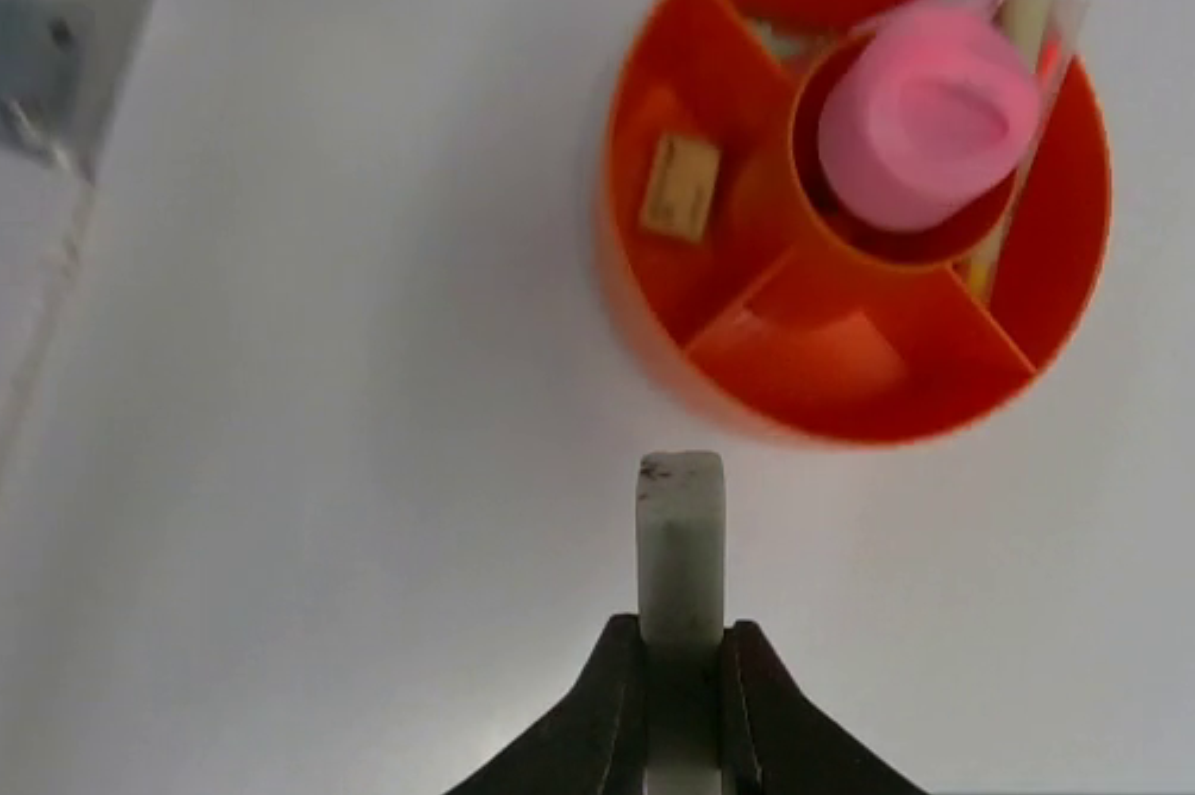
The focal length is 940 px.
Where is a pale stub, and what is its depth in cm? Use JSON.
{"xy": [682, 520], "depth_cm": 12.5}
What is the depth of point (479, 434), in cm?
32.9
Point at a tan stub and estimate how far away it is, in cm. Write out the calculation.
Pixel: (682, 184)
Edges: (668, 237), (694, 136)
Apparent size = sqrt((694 - 668)**2 + (237 - 136)**2) = 104 px
Physical size ~ 3.3 cm
Distance = focal length * physical size / apparent size = 940 * 3.3 / 104 = 29.8 cm
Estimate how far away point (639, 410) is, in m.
0.340
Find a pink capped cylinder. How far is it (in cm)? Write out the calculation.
Pixel: (943, 117)
Edges: (853, 67), (1003, 180)
Apparent size = sqrt((1003 - 853)**2 + (180 - 67)**2) = 188 px
Physical size ~ 4.1 cm
Distance = focal length * physical size / apparent size = 940 * 4.1 / 188 = 20.5 cm
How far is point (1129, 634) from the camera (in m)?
0.382
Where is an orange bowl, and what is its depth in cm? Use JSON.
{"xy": [858, 374], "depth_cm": 32.6}
